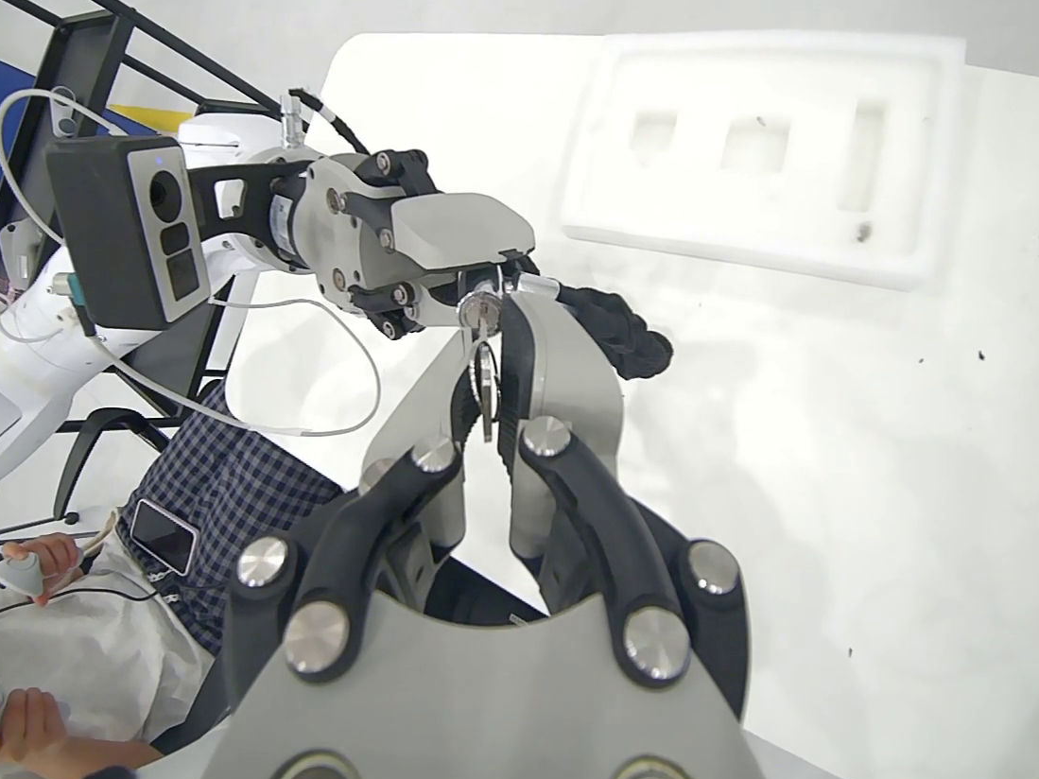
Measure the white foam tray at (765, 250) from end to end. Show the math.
True size: about 31.6 cm
Opposite edges: (584, 118), (949, 167)
Size in pixels = sqrt((949 - 584)^2 + (167 - 118)^2) = 368 px
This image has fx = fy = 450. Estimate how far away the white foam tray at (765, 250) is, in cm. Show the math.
Distance = focal length * true size / size in pixels = 450 * 31.6 / 368 = 38.6 cm
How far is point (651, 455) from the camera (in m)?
0.43
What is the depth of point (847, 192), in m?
0.36
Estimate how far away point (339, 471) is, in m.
0.57
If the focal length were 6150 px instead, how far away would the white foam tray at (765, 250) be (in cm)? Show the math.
Distance = focal length * true size / size in pixels = 6150 * 31.6 / 368 = 528.1 cm
